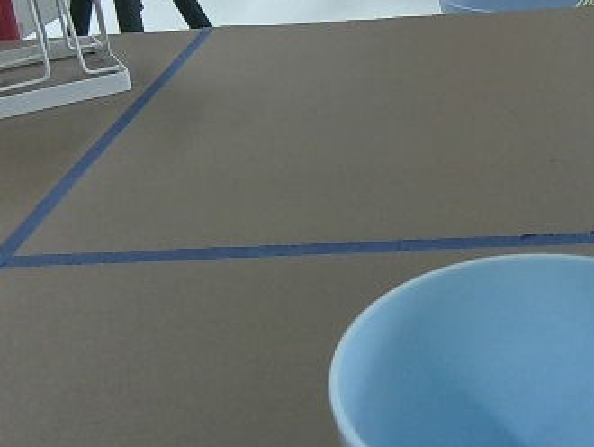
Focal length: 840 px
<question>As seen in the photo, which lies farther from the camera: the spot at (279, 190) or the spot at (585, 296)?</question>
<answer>the spot at (279, 190)</answer>
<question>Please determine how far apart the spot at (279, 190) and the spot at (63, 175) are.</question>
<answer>5.1 inches</answer>
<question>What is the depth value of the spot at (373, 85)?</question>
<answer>22.0 inches</answer>
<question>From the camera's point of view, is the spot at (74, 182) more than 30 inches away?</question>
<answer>nope</answer>
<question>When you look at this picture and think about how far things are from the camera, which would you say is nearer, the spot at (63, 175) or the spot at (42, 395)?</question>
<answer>the spot at (42, 395)</answer>
